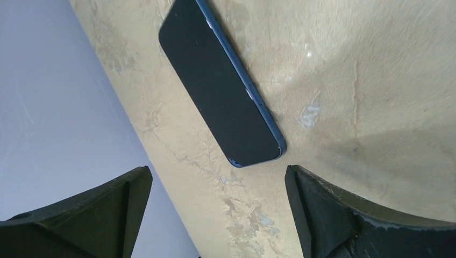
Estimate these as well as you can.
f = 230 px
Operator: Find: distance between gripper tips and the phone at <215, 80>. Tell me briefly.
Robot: The separation between the fingertips and the phone at <215, 80> measures 77 millimeters.
